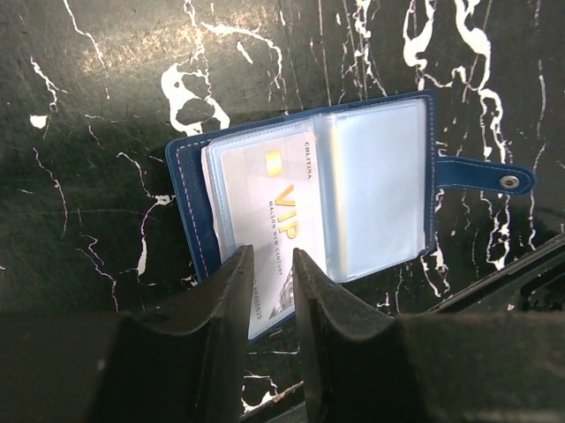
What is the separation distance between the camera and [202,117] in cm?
15.9

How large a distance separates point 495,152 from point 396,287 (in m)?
0.116

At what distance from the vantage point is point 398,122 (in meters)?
0.189

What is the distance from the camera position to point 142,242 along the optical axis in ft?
0.541

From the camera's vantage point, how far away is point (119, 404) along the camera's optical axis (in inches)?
1.37

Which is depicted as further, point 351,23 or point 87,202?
point 351,23

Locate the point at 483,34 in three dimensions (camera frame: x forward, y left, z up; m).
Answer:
(0.205, -0.124, 0.108)

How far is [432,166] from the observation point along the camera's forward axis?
8.23 inches

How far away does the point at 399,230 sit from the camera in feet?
0.681

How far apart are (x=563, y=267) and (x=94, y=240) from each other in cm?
36.8

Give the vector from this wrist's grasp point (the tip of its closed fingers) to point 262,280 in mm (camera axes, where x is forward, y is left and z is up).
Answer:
(21, 5, -15)

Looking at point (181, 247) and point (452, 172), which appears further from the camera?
point (452, 172)

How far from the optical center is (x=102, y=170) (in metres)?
0.150

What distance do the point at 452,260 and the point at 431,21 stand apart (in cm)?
15.9

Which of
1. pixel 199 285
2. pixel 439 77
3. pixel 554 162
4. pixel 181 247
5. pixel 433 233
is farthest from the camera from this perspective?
pixel 554 162

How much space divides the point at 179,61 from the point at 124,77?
0.96 inches

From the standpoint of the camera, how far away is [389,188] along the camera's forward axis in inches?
7.75

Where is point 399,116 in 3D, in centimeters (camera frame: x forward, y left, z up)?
(18.8, -6.7, 5.3)

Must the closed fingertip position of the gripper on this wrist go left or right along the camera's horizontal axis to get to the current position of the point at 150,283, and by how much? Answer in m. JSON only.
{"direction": "left", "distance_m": 0.061}

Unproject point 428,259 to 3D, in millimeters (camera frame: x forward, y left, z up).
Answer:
(240, -106, -31)

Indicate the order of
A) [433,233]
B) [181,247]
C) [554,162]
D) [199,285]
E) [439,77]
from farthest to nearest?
[554,162]
[433,233]
[439,77]
[181,247]
[199,285]

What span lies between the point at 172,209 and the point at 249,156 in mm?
46

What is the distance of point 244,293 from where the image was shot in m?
0.128

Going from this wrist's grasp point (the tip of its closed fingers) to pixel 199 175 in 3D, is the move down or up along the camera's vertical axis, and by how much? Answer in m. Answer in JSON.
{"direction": "up", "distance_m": 0.035}

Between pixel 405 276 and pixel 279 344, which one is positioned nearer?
pixel 279 344

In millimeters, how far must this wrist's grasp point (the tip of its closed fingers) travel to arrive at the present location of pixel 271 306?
38

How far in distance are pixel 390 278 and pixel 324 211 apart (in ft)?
0.272
